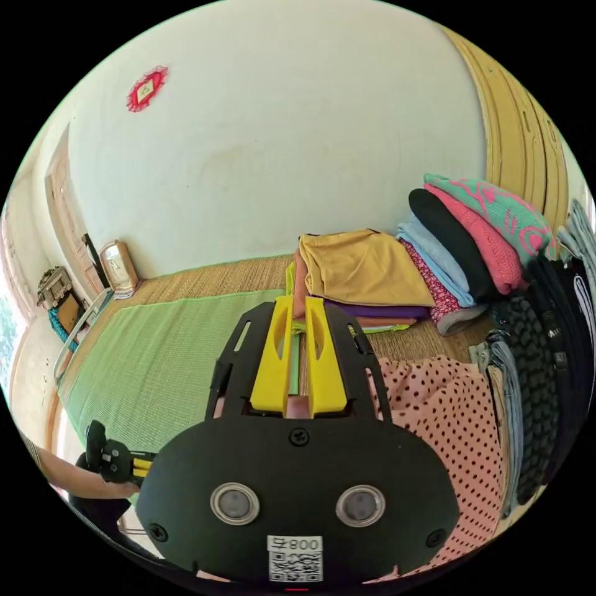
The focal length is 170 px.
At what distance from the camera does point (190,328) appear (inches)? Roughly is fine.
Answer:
18 inches, roughly.
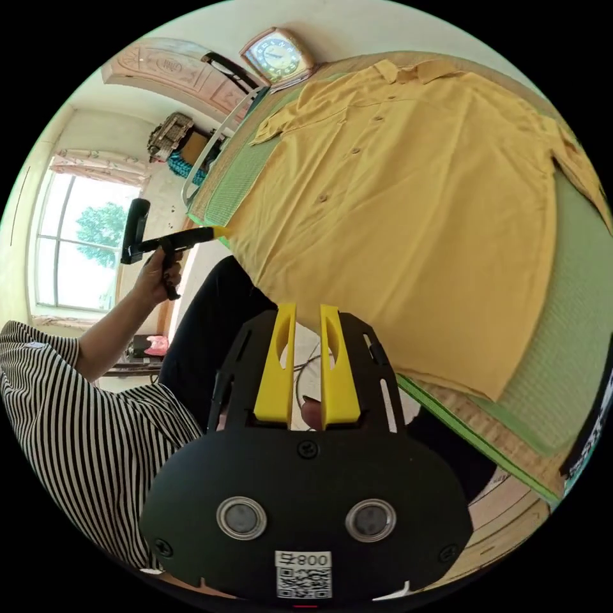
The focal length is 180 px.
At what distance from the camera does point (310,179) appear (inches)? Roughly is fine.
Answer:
9 inches, roughly.
